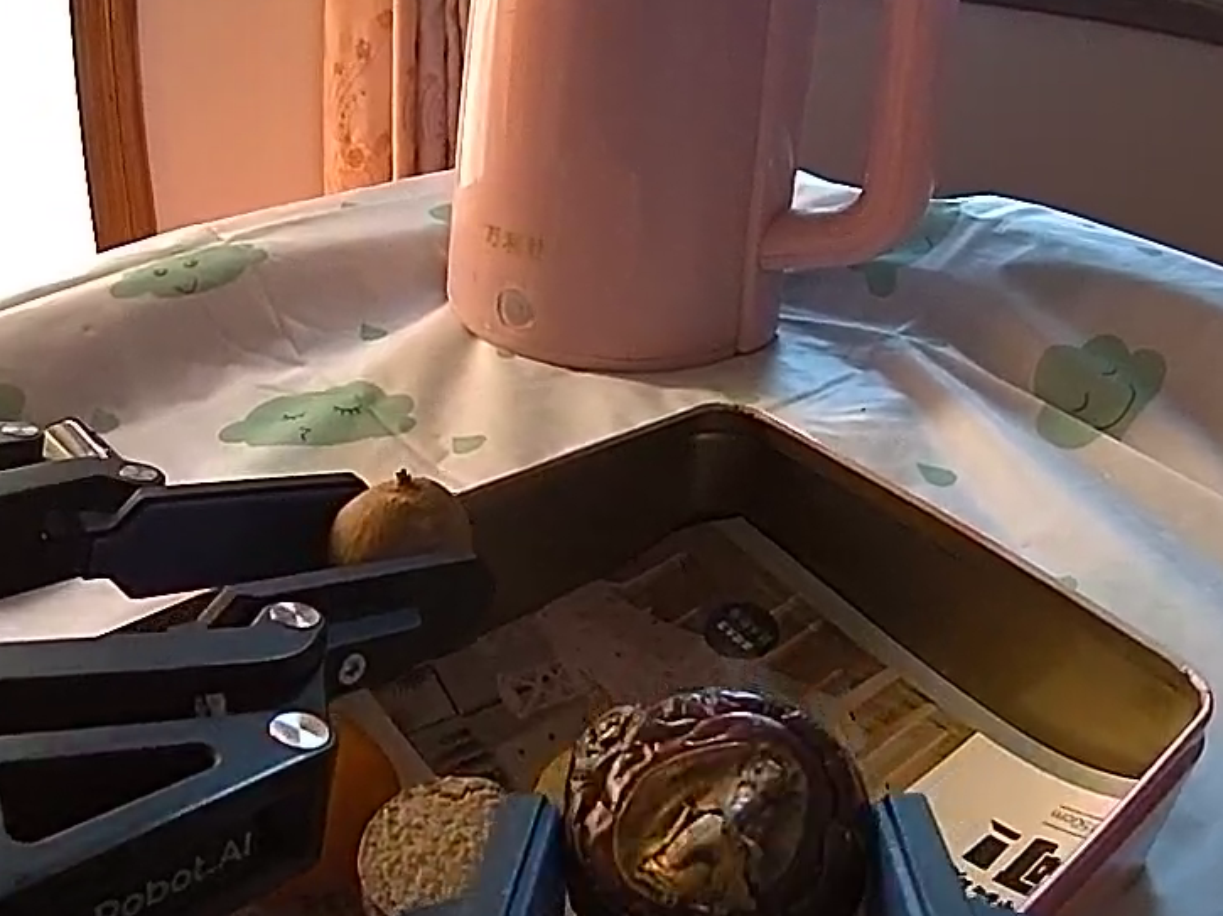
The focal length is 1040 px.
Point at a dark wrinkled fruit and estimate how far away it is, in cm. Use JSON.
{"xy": [716, 819], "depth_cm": 10.6}
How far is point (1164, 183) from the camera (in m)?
1.486
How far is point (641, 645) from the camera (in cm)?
25.5
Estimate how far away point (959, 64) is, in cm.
122.1
